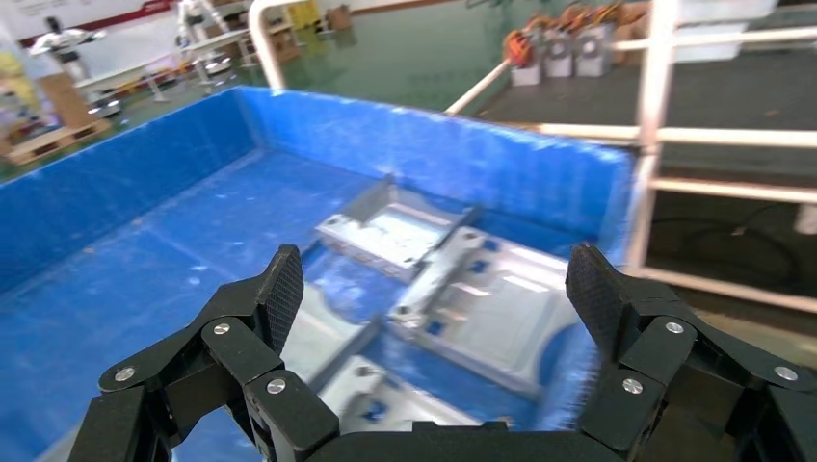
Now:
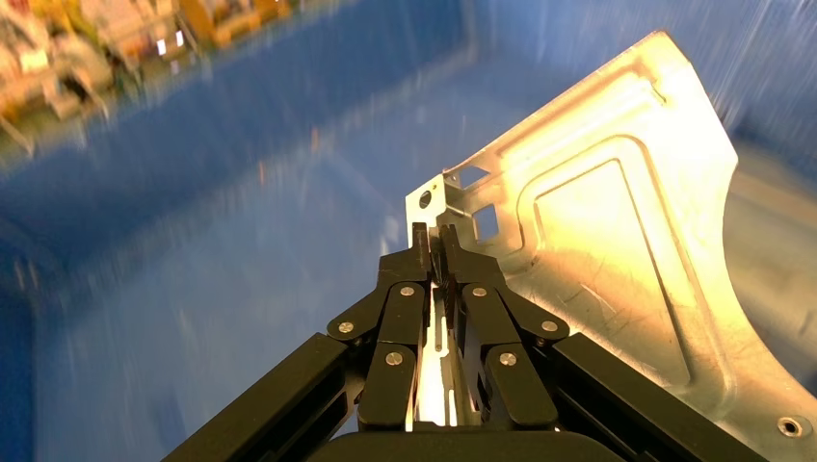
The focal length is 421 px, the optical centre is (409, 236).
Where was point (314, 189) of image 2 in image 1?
[138, 255]
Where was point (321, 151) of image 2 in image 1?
[142, 230]
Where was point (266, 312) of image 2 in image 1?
[100, 340]
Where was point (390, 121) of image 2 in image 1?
[200, 203]
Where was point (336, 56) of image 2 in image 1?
[151, 159]
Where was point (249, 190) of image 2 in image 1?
[76, 266]
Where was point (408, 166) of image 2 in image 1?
[213, 230]
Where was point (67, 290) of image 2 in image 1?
out of view
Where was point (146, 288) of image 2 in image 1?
out of view
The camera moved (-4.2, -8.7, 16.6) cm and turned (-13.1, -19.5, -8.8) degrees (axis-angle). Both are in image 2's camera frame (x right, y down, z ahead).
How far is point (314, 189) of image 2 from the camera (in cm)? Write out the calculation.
Match in image 1: (138, 255)
Lens distortion: small
Without the rotation = (138, 255) rotated by (13.1, 19.5, 8.8) degrees = (313, 134)
Shift in y = 134 - 189 = -55 px
Pixels from centre = 134 - 236 = -102 px
Depth = (focal length · move down - pixels from centre · move ahead) / shift = (421 · (-8.7) - (-102) · 16.6) / (-55) = (-3662.7 - (-1693.2)) / (-55) = -1969.5 / (-55) = 35.8 cm
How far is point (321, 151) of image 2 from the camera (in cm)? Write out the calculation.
Match in image 1: (142, 230)
Lens distortion: small
Without the rotation = (142, 230) rotated by (13.1, 19.5, 8.8) degrees = (317, 112)
Shift in y = 112 - 151 = -39 px
Pixels from centre = 112 - 236 = -124 px
Depth = (focal length · move down - pixels from centre · move ahead) / shift = (421 · (-8.7) - (-124) · 16.6) / (-39) = (-3662.7 - (-2058.4)) / (-39) = -1604.3 / (-39) = 41.1 cm
